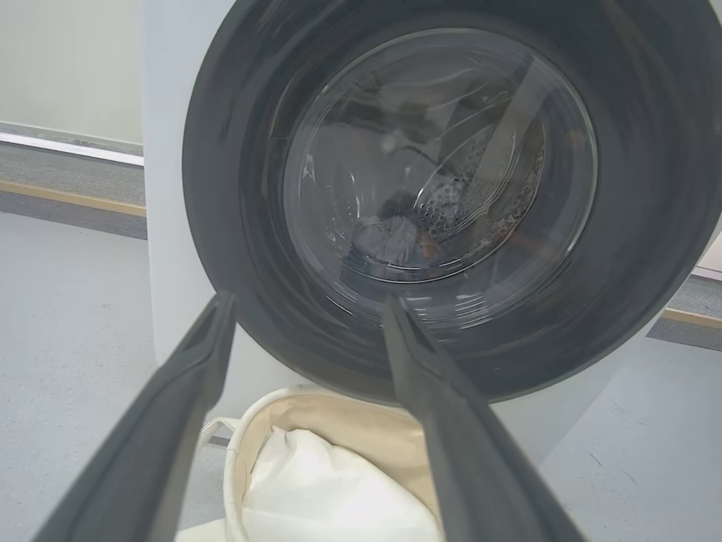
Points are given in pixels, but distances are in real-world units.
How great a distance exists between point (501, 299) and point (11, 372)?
2.348ft

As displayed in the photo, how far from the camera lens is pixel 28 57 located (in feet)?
2.904

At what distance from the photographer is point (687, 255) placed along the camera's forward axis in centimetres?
32.9

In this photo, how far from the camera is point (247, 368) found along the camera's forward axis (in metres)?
0.452

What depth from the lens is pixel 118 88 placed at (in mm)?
947

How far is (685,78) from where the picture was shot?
0.295m

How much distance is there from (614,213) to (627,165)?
44mm

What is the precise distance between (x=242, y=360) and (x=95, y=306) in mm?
429

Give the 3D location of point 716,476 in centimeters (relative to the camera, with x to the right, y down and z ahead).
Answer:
(72.3, 41.9, 79.5)

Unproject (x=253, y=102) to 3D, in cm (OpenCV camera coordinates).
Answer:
(-8.8, -13.9, 29.0)

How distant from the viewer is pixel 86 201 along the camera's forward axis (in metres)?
0.824

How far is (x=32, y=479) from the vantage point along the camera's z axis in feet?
1.356

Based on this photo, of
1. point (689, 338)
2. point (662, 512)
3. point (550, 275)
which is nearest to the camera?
point (550, 275)

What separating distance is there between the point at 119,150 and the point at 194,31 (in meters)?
0.957

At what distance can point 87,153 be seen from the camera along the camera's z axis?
0.965 m

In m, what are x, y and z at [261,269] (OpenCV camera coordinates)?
(-0.100, -0.002, 0.359)

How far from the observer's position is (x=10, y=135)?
36.91 inches

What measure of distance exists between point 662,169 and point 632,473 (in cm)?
68.9

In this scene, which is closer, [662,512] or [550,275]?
[550,275]

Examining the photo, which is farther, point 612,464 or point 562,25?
point 612,464

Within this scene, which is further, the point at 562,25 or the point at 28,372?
the point at 28,372

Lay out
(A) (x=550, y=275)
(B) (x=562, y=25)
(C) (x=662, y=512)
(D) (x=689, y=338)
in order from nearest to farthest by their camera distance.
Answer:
(B) (x=562, y=25)
(A) (x=550, y=275)
(C) (x=662, y=512)
(D) (x=689, y=338)

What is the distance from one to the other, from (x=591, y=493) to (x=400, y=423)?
474 mm
